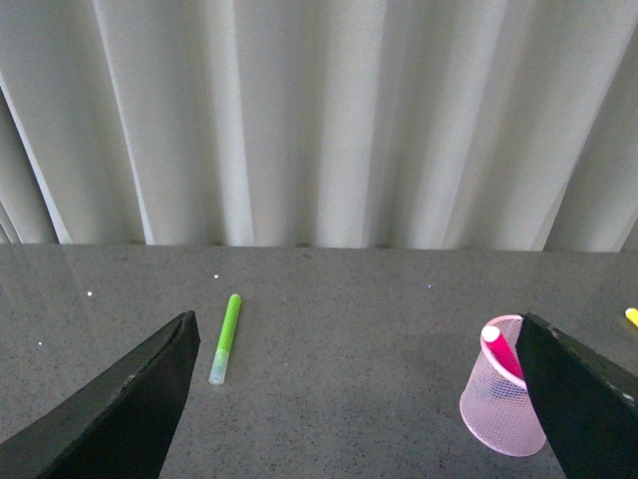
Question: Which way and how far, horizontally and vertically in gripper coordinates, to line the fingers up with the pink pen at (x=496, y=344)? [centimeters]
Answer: You'd move 15.2 cm right and 18.6 cm down.

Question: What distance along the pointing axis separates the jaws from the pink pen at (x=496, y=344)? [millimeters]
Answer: About 185 mm, forward only.

